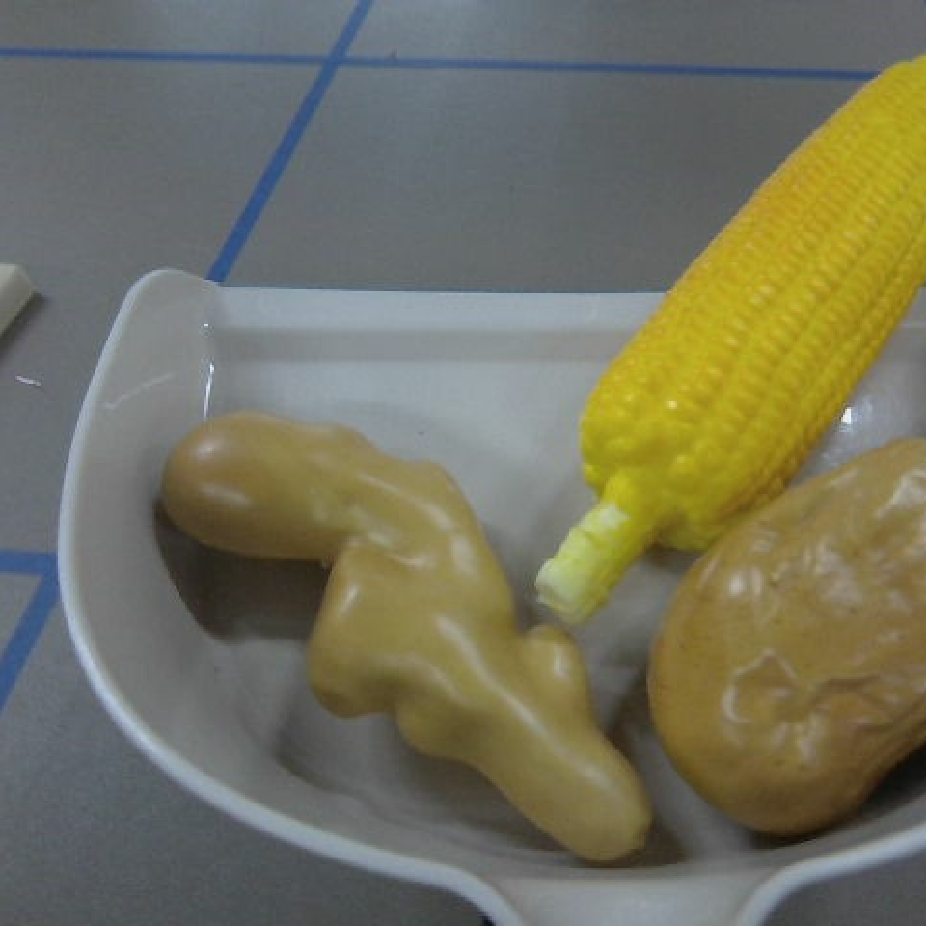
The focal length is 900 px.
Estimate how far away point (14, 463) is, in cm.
33.3
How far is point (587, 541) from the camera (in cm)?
21.8
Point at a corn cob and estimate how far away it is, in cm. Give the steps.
Pixel: (809, 274)
Endpoints: (693, 263), (852, 389)
Apparent size = √((852 − 693)² + (389 − 263)²) = 203 px
Actual size ≈ 5.4 cm
Depth = focal length × actual size / apparent size = 900 × 5.4 / 203 = 23.9 cm
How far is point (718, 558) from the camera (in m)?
0.195
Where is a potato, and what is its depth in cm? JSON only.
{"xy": [865, 608], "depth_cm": 17.7}
